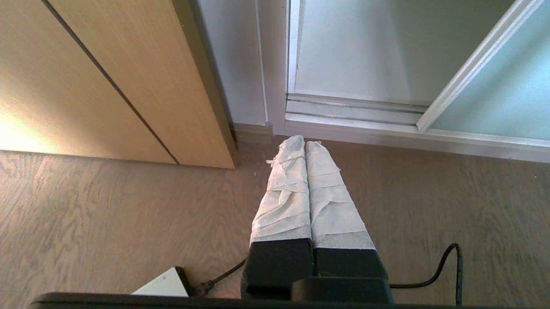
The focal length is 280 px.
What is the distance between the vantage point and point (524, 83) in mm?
570

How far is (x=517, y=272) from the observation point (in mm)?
649

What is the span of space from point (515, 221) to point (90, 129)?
40.80 inches

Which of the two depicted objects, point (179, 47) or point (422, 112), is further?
point (422, 112)

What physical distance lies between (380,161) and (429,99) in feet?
0.72

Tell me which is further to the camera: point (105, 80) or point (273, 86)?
point (273, 86)

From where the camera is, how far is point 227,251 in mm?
671

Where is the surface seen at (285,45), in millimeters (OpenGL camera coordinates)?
(16, 206, -513)

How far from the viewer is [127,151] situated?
0.69 meters

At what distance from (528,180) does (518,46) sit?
454 millimetres

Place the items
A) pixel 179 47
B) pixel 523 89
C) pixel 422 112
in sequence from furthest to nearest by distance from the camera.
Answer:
pixel 422 112
pixel 523 89
pixel 179 47

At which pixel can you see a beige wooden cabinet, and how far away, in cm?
[108, 77], 44.1 cm

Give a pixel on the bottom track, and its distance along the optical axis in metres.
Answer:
(352, 104), 0.783 metres

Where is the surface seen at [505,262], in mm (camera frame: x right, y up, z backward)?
(543, -250, -659)

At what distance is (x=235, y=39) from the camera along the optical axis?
49.4 centimetres

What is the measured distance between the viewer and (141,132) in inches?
23.64

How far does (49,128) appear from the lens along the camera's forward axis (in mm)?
618

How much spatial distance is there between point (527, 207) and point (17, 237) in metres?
1.28

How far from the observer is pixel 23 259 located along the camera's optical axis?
0.65 meters
